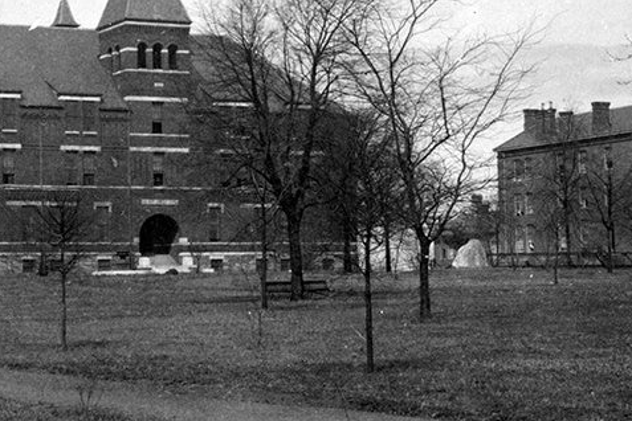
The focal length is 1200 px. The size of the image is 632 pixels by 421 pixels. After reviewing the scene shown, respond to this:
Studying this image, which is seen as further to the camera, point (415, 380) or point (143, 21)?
point (143, 21)

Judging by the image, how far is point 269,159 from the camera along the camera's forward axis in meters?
40.6

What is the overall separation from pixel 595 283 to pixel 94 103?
40160 mm

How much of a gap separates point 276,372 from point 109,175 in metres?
60.5

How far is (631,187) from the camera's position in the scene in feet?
266

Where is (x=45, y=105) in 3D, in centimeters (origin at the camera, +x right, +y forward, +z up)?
(-1739, 7592, 676)

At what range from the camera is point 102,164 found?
78175 mm

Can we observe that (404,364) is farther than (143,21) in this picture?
No

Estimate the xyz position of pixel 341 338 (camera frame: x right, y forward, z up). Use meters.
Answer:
(0.50, 25.36, -2.65)

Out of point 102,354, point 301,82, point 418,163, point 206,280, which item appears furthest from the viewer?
point 206,280

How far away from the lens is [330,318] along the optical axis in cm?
3159

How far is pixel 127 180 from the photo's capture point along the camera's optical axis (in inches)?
3094

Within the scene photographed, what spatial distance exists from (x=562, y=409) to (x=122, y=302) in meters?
28.4

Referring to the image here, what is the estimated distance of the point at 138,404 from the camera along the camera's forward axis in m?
16.1

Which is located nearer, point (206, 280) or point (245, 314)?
point (245, 314)

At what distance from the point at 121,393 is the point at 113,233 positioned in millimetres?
61745

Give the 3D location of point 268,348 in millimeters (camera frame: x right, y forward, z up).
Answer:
(-927, 23225, -2650)

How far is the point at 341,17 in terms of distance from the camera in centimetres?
3926

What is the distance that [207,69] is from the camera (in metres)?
76.9

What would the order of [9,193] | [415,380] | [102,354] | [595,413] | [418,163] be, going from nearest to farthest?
1. [595,413]
2. [415,380]
3. [102,354]
4. [418,163]
5. [9,193]

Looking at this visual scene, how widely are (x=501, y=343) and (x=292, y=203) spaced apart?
17.9m

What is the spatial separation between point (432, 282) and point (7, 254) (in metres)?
32.6

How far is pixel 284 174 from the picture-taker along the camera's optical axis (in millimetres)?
42165
